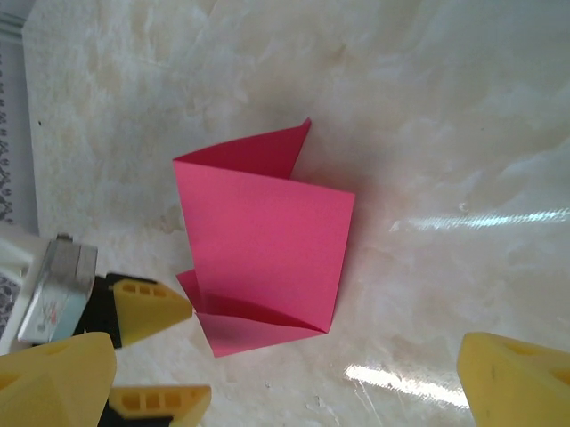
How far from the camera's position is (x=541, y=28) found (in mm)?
139

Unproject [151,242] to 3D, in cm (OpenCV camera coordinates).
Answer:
(-13.7, 2.6, 35.8)

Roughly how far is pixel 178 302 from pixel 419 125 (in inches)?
8.23

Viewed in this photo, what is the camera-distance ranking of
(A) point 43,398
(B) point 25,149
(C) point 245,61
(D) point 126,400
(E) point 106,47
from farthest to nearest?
(B) point 25,149 → (E) point 106,47 → (C) point 245,61 → (D) point 126,400 → (A) point 43,398

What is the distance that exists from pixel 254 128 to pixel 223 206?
0.284ft

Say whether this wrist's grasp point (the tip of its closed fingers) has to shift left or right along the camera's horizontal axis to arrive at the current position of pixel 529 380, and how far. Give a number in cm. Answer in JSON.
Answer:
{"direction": "right", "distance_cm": 4.7}

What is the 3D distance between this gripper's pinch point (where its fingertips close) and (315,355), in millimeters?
141

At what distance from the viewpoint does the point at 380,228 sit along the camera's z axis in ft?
0.621

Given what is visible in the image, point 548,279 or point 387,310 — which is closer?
point 548,279

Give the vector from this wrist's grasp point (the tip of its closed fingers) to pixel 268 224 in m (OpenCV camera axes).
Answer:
(-0.010, -0.031, 0.093)

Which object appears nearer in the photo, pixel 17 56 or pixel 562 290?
pixel 562 290

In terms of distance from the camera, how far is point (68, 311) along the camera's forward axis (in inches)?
6.31

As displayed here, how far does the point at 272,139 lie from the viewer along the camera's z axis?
0.207m

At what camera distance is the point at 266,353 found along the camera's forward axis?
0.828 ft

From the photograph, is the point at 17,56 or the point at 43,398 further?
the point at 17,56

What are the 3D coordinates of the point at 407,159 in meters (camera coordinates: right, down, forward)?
(0.062, -0.029, 0.178)

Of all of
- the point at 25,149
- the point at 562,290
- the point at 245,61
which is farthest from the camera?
the point at 25,149

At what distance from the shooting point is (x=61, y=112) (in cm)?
52.9

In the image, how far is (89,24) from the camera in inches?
17.32

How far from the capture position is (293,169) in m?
0.227

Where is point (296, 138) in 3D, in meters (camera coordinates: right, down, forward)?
(0.007, -0.049, 0.217)

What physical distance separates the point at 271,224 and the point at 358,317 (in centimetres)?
7.4

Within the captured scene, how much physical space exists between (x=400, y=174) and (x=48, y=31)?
633 mm

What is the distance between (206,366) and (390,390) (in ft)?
0.573

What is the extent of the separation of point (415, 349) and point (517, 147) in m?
0.108

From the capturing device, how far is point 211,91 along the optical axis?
0.923 ft

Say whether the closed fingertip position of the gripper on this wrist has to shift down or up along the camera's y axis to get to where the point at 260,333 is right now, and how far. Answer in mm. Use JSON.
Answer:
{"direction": "down", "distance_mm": 39}
